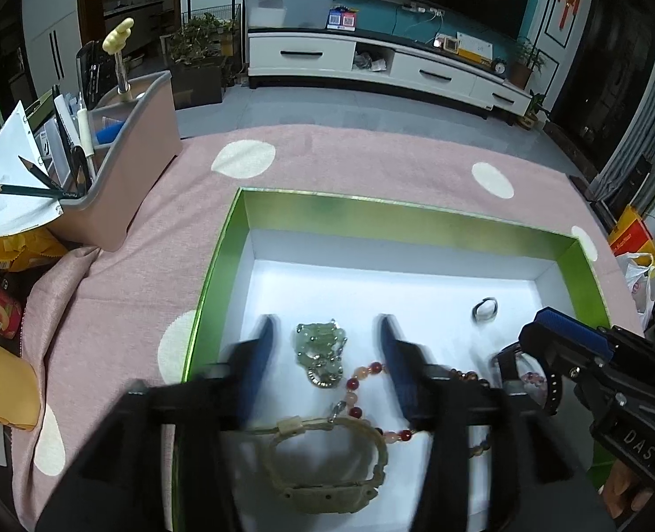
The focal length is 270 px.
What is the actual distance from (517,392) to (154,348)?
20.4cm

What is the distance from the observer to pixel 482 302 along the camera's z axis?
0.201 m

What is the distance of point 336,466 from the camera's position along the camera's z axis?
0.130 metres

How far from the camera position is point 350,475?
0.127 m

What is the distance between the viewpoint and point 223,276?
0.422 feet

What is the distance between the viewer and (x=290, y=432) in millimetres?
124

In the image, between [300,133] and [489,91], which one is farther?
[489,91]

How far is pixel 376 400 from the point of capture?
0.155 meters

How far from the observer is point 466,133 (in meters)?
1.341

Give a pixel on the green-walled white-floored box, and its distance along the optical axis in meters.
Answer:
(414, 219), 0.156 meters

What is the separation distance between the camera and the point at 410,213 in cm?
15.3

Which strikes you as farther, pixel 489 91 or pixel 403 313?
pixel 489 91

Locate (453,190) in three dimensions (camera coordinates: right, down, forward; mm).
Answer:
(148, -87, 282)

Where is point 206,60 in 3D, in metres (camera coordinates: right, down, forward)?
(-0.705, -1.175, 1.103)

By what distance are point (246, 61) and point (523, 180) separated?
5.203 ft

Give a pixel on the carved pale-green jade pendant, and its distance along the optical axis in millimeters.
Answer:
(319,351), 161 millimeters

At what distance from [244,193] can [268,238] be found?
0.134ft

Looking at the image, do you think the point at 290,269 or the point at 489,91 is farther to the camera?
the point at 489,91

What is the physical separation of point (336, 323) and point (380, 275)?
0.052m
